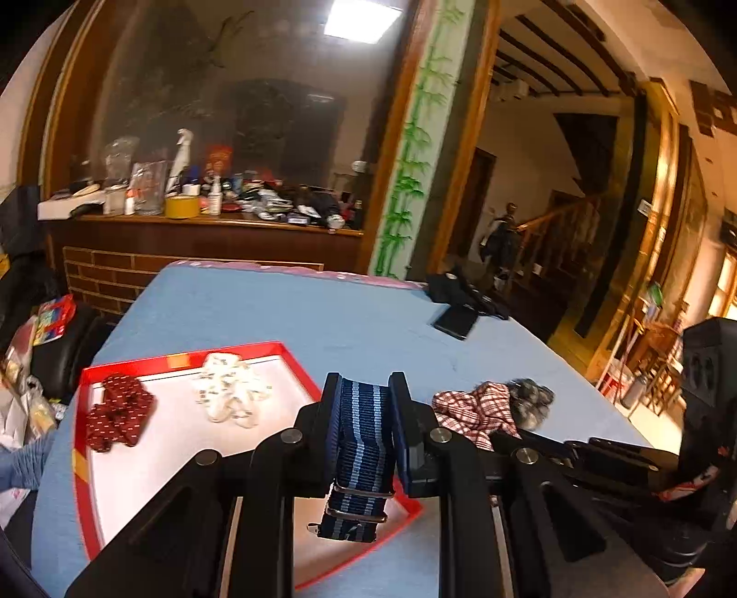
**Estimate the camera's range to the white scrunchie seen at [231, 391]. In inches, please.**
The image puts the white scrunchie seen at [231, 391] at a depth of 9.5 in.

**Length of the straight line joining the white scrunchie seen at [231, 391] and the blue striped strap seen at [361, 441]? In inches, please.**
Taking depth into account, the white scrunchie seen at [231, 391] and the blue striped strap seen at [361, 441] are 7.9 in apart.

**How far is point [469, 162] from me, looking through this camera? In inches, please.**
The distance between the lens and point [469, 162] is 31.4 in.

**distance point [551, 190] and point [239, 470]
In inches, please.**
The straight-line distance between point [551, 190] and point [239, 470] is 228.2 in.

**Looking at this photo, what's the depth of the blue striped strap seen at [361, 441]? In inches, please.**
The estimated depth of the blue striped strap seen at [361, 441] from the camera is 3.7 in.

